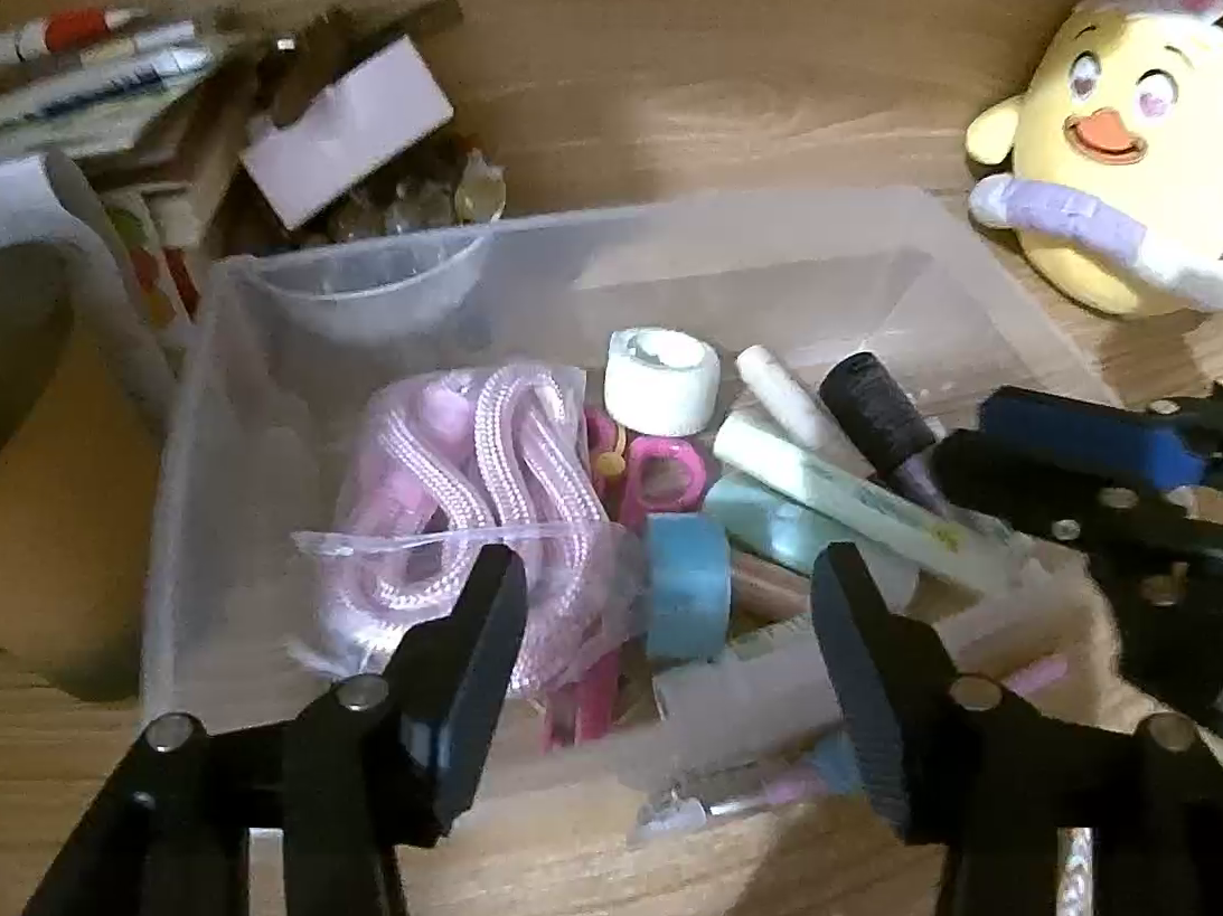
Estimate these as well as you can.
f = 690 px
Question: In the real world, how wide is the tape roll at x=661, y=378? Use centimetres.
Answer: 3.8cm

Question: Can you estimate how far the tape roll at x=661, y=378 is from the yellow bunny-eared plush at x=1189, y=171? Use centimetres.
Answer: 27.4cm

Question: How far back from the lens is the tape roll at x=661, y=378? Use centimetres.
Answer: 22.4cm

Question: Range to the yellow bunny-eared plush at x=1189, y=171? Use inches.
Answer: 9.8in

